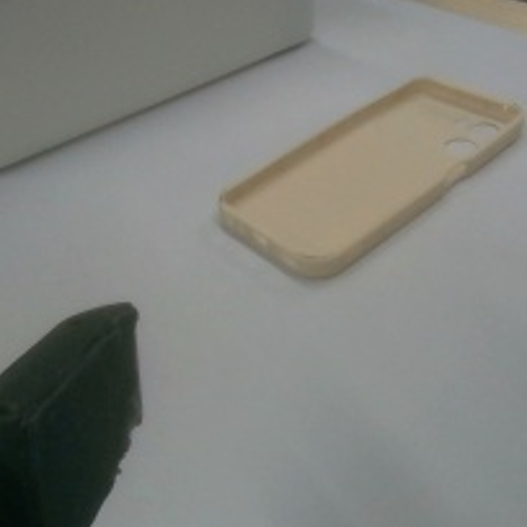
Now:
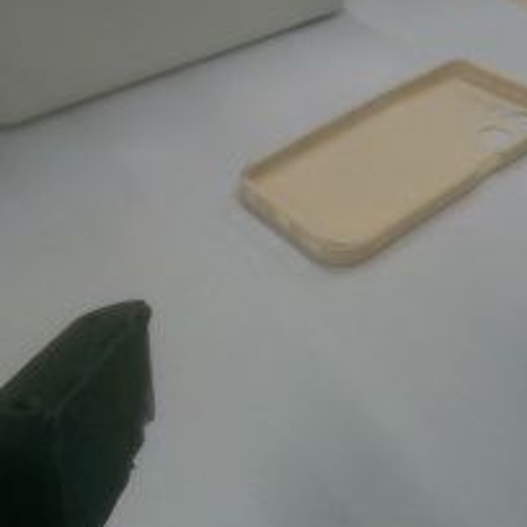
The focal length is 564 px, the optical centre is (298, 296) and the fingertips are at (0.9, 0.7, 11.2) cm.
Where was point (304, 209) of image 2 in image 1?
[280, 227]
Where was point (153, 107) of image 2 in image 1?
[134, 142]
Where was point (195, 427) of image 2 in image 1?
[185, 434]
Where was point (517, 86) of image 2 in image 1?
[479, 98]
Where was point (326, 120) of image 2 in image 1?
[298, 143]
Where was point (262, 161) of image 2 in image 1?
[238, 186]
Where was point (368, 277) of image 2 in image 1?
[346, 287]
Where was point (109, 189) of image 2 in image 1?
[93, 221]
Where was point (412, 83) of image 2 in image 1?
[378, 103]
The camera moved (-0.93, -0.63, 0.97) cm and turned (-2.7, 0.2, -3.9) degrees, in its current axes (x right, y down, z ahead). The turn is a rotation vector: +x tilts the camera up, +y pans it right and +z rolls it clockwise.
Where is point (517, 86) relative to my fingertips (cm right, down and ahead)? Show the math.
Match in image 1: (479, 98)
Lens distortion: small
Without the rotation = (479, 98) rotated by (2.7, -0.2, 3.9) degrees = (494, 81)
Shift in x = 494 - 517 = -23 px
Pixels from centre = 494 - 298 = 196 px
Depth = (focal length × move right - pixels from centre × move ahead) / shift = (564 × (-0.93) - 196 × 0.97) / (-23) = (-524.52 - 190.12) / (-23) = -714.64 / (-23) = 31.1 cm
Right of the camera ≈ 12.2 cm
Down from the camera ≈ -11.7 cm
Offset = (right, down, depth) - fingertips = (12.2, -11.7, 31.1) - (0.9, 0.7, 11.2) = (11.3, -12.4, 19.9) cm
Between the fingers? no
